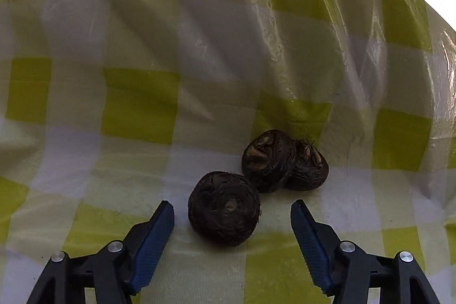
Looking through the camera, the dark round fruit at (x=224, y=202) is about 4.3 inches away.
The dark round fruit at (x=224, y=202) has a width of 1.5 inches.
